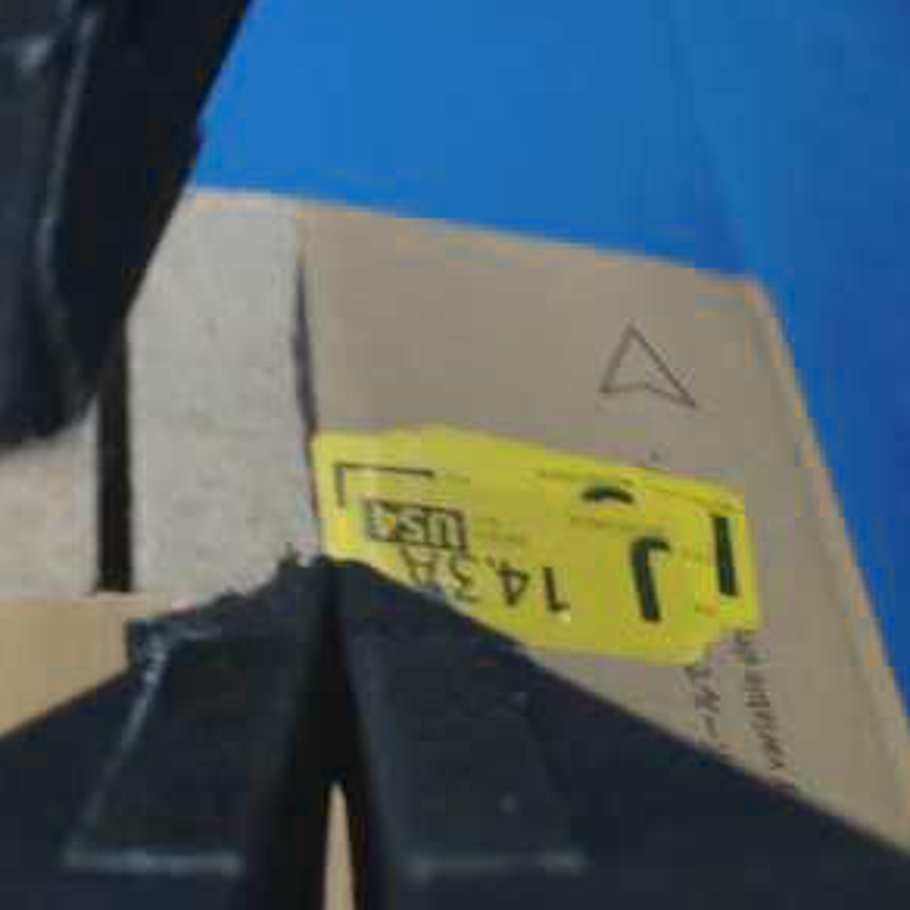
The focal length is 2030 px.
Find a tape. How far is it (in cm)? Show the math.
Position in the image: (565, 550)
Edge pixels: (320, 503), (757, 590)
Span in pixels = sqrt((757 - 320)^2 + (590 - 503)^2) = 446 px
Actual span: about 6.0 cm
Distance from the camera = focal length * actual span / span in pixels = 2030 * 6.0 / 446 = 27.3 cm
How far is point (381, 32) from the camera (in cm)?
52.2
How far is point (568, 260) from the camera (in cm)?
30.2
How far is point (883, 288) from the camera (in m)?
0.487
